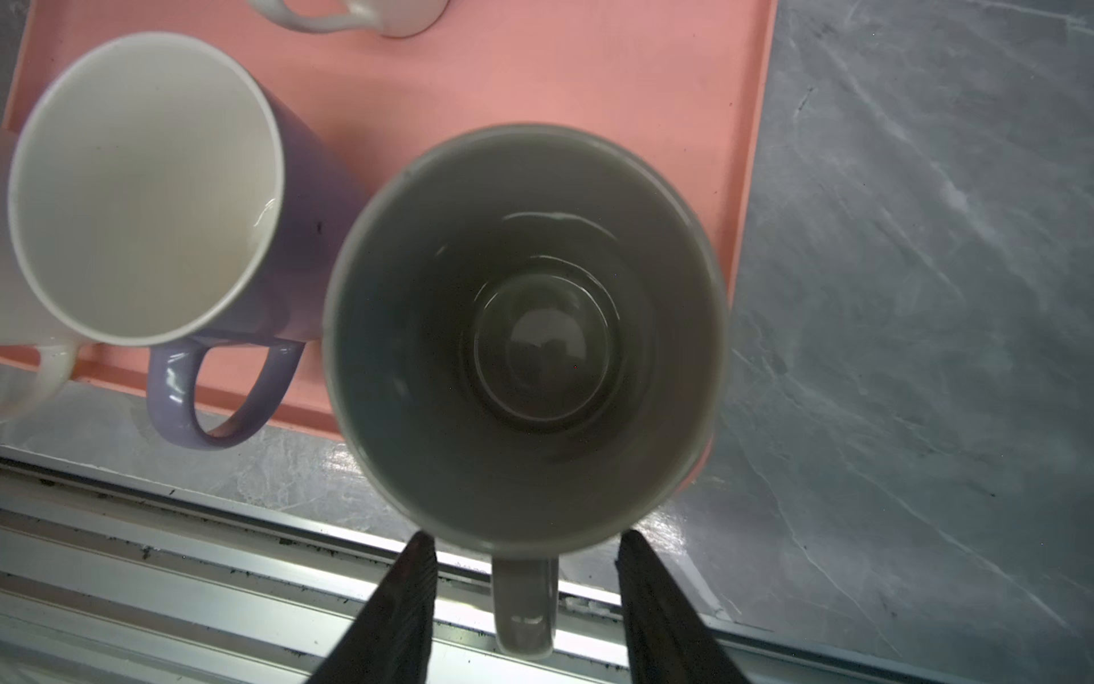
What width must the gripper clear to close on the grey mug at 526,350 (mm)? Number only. 77
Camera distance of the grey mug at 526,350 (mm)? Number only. 170
